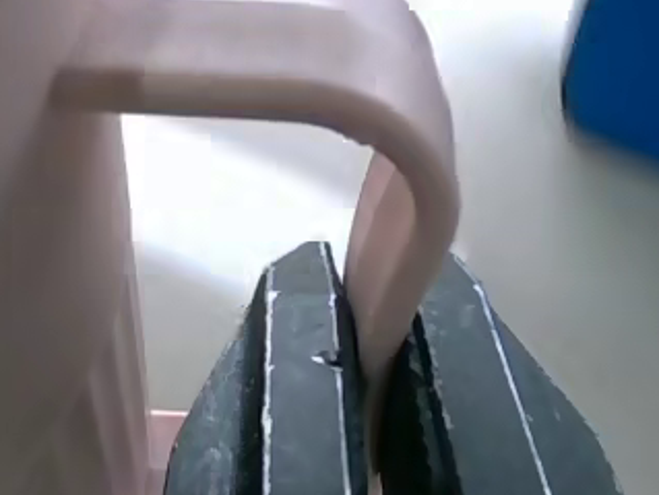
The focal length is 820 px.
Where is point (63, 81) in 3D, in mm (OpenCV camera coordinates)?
(-20, -13, 60)

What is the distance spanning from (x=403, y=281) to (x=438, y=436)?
12 millimetres

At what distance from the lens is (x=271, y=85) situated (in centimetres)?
5.9

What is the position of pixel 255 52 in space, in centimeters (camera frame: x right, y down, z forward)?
(-0.6, -1.5, 6.1)

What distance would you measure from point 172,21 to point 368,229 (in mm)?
25

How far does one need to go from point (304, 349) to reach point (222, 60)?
0.025 m

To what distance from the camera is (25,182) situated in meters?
0.061

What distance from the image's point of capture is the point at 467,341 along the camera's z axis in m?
0.072

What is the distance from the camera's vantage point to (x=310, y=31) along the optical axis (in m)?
0.063

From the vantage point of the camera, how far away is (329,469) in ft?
0.202

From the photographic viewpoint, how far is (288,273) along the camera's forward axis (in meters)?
0.078

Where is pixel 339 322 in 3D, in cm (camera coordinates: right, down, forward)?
(0.1, 0.6, 7.3)

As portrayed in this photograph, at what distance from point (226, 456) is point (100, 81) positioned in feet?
0.099

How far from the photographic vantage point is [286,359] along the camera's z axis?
6.9cm

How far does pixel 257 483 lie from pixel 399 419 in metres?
0.016

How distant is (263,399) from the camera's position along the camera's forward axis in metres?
0.066

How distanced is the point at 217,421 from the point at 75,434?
2.7 centimetres

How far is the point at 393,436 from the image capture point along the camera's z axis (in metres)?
0.074
